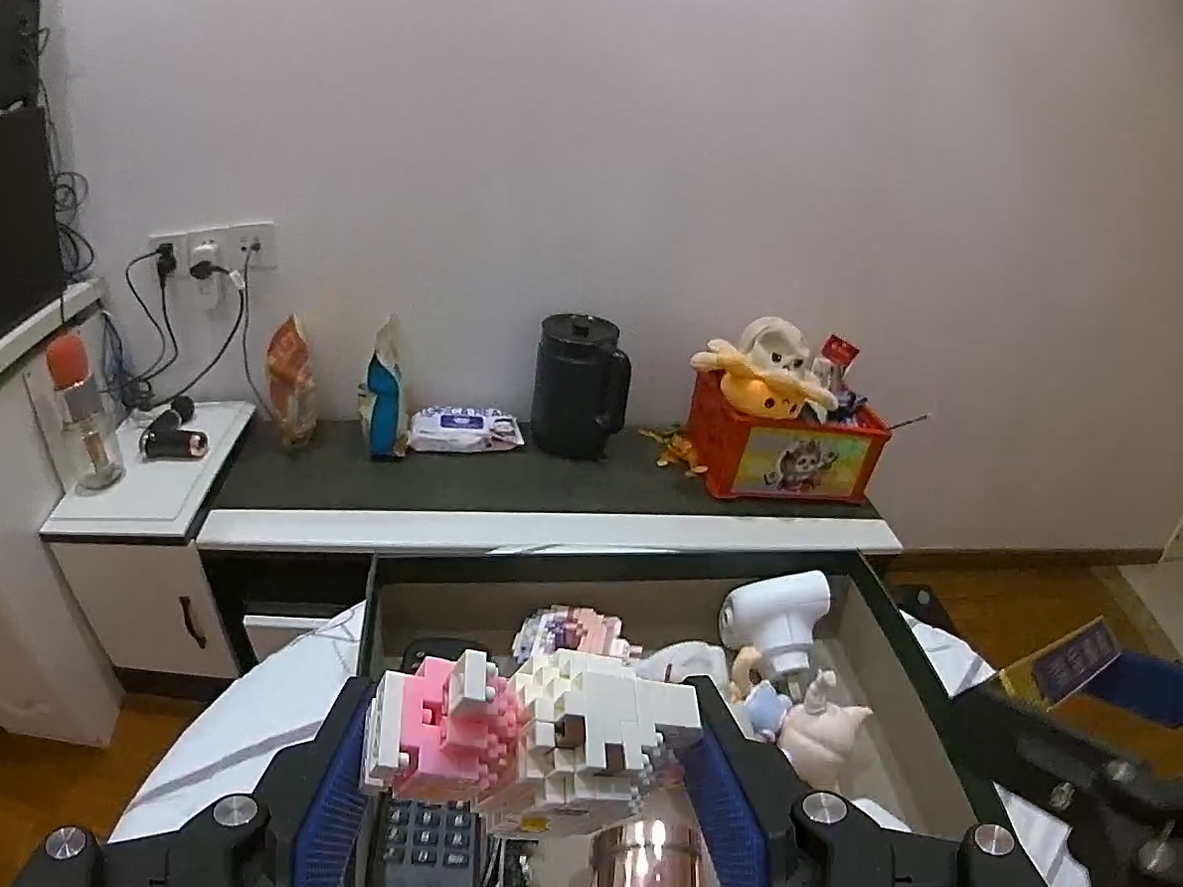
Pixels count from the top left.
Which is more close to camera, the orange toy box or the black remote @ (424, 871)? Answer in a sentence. Of the orange toy box and the black remote @ (424, 871), the one in front from the camera's view is the black remote.
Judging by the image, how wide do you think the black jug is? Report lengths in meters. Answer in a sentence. The black jug has a width of 0.153 m.
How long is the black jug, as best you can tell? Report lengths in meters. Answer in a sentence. Taking its longest dimension, the black jug measures about 0.249 m.
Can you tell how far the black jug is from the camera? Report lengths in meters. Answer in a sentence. In camera coordinates, the black jug has a depth of 0.953 m.
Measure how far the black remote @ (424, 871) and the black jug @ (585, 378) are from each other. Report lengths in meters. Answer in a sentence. Taking depth into account, the black remote @ (424, 871) and the black jug @ (585, 378) are 0.843 m apart.
